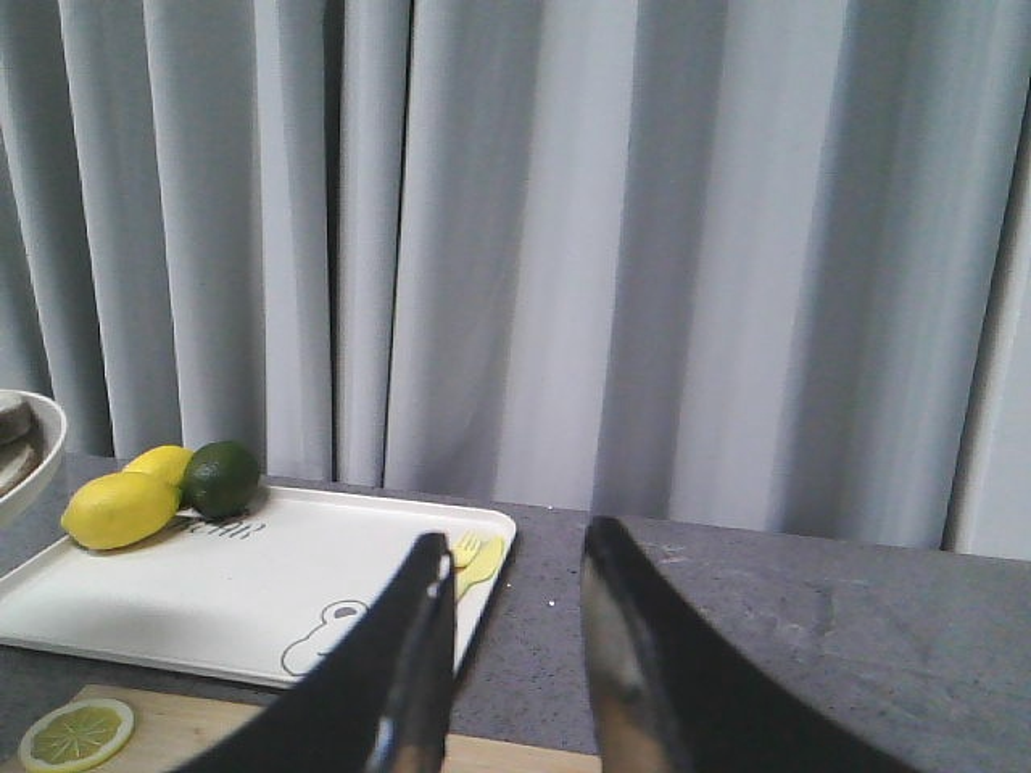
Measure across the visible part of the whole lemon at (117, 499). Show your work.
Real span: about 5.9 cm
Edge pixels: (109, 475), (131, 541)
Span in pixels = sqrt((131 - 109)^2 + (541 - 475)^2) = 70 px
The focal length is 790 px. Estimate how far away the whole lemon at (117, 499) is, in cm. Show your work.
Depth = focal length * real span / span in pixels = 790 * 5.9 / 70 = 66.6 cm
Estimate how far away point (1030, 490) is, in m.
0.69
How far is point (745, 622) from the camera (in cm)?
61.3
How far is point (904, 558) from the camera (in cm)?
71.0
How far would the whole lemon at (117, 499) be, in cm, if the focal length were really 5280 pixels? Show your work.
Depth = focal length * real span / span in pixels = 5280 * 5.9 / 70 = 445.0 cm
